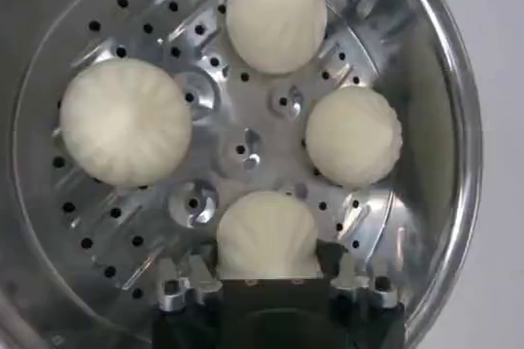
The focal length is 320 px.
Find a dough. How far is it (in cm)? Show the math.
Location: (126, 123)
Endpoints: (60, 122), (191, 122)
Size in pixels = 191 − 60 = 131 px
Actual size ≈ 7.0 cm
Distance = focal length × actual size ÷ size in pixels = 320 × 7.0 ÷ 131 = 17.1 cm
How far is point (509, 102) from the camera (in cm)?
34.5
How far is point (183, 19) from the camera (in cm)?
22.2
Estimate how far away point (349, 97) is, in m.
0.23
